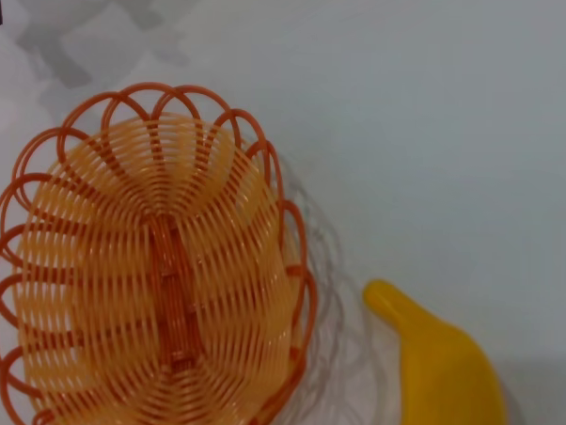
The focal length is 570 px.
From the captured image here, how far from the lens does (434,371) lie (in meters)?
0.195

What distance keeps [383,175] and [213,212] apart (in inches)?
3.38

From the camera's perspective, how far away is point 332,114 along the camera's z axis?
1.030 ft

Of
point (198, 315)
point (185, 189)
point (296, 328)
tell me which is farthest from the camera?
point (185, 189)

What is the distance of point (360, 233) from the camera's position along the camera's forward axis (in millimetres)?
265

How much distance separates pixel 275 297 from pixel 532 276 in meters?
0.109

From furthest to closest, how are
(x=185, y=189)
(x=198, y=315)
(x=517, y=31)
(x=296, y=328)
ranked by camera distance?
(x=517, y=31)
(x=185, y=189)
(x=198, y=315)
(x=296, y=328)

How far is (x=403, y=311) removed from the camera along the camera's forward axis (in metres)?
0.221

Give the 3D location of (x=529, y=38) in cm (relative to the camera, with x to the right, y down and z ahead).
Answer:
(14.0, -9.9, 32.5)

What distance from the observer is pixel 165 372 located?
0.753ft

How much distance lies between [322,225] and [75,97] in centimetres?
18.5

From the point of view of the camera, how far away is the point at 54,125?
0.341 meters

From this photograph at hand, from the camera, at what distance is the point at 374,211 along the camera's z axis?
0.272 metres

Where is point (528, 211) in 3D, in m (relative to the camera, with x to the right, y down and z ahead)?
(0.111, -0.001, 0.259)

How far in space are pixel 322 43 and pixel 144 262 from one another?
0.177 meters

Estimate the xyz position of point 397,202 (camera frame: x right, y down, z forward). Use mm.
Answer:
(55, -5, 273)

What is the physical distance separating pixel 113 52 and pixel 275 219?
0.205m

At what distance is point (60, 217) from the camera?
26.5 centimetres

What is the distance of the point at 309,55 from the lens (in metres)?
0.345

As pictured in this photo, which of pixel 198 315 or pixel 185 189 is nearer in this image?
pixel 198 315

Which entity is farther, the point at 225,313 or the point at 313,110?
the point at 313,110

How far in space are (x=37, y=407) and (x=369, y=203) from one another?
6.47 inches

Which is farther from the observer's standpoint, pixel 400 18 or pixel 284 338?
pixel 400 18
